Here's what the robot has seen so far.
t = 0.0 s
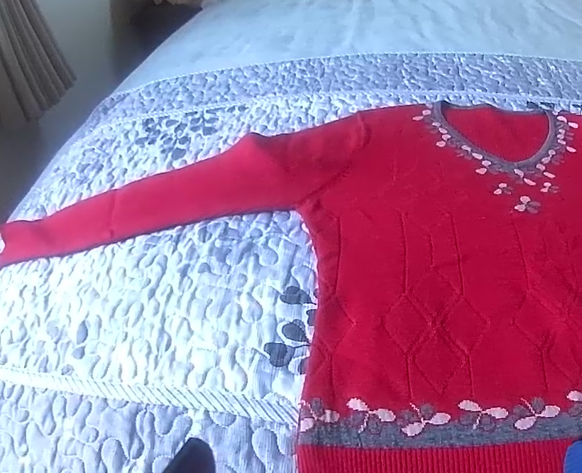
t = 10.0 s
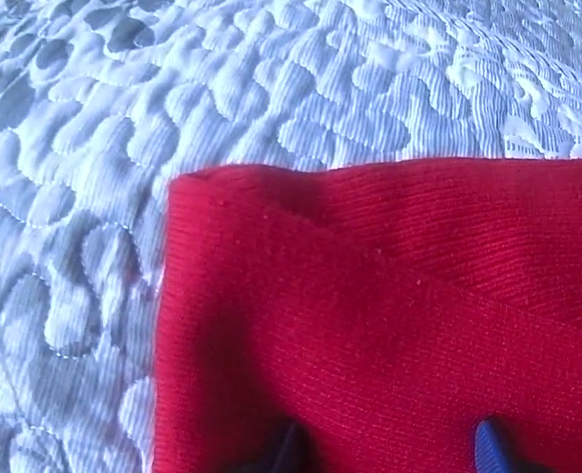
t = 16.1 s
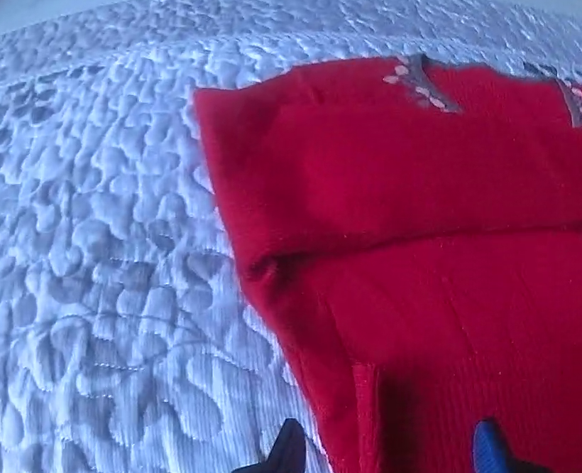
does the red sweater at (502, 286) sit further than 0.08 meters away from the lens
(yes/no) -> yes
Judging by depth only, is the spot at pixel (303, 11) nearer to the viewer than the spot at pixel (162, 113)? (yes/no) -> no
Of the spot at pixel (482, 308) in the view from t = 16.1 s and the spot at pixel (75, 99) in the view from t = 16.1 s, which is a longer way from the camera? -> the spot at pixel (75, 99) in the view from t = 16.1 s
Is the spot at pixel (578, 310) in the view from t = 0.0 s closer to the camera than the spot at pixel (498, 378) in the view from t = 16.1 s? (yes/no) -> no
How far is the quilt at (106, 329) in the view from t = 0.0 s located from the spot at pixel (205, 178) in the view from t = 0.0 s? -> 0.225 meters
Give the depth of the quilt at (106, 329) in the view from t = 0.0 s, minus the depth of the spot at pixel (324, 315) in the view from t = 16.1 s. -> 0.256 meters
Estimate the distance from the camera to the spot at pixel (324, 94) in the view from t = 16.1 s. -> 0.290 meters
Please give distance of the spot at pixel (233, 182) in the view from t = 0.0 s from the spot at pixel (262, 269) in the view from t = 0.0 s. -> 0.143 meters
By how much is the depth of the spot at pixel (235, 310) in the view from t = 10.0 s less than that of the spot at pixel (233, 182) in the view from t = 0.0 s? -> 0.435 meters
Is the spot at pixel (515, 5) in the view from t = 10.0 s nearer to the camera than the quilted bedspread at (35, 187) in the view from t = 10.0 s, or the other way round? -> the quilted bedspread at (35, 187) in the view from t = 10.0 s
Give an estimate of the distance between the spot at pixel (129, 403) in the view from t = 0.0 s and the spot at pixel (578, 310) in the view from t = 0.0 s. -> 0.440 meters
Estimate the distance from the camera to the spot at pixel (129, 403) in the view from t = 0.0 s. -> 0.386 meters
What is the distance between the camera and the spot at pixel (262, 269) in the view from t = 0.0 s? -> 0.466 meters
